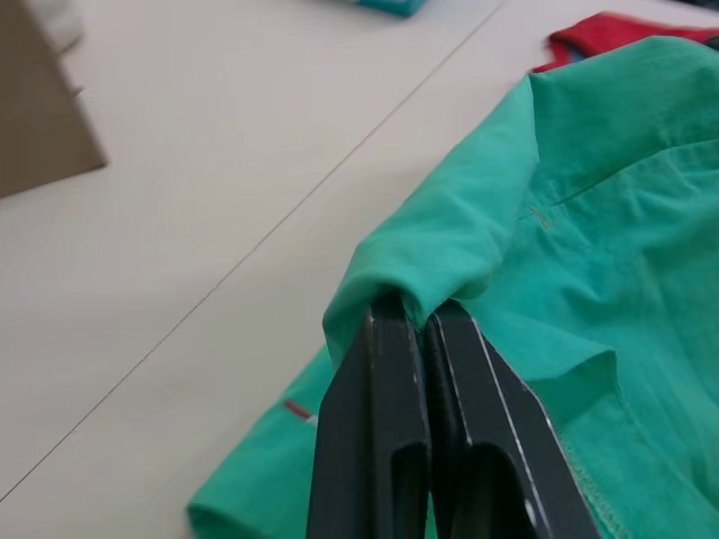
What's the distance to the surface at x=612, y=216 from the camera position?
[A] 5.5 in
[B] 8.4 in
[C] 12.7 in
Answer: B
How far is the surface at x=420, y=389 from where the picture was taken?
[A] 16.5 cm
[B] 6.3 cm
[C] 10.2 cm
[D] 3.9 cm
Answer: B
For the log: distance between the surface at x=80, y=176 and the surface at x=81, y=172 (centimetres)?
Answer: 2.2 cm.
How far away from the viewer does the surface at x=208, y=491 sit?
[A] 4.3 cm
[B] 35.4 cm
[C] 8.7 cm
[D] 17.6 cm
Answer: D
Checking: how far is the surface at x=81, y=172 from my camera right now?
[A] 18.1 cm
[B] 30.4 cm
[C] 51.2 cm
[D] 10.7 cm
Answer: B
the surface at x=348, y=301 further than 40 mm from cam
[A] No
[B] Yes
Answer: B
